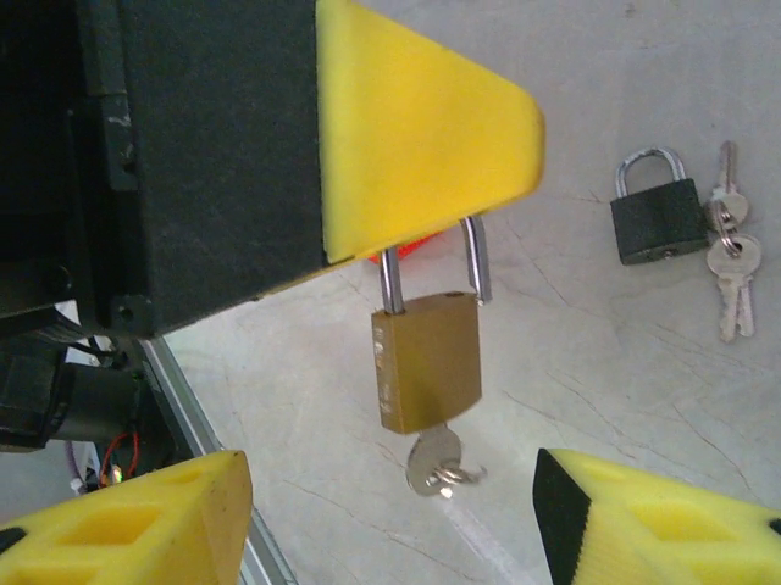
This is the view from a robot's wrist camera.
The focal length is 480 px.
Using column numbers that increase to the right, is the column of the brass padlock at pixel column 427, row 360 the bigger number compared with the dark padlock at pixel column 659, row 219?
no

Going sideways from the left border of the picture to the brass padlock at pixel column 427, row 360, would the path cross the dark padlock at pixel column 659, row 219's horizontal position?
no

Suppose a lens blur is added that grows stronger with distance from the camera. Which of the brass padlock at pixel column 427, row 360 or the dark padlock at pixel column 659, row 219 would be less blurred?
the brass padlock

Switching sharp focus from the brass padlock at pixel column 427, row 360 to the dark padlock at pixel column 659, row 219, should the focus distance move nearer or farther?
farther

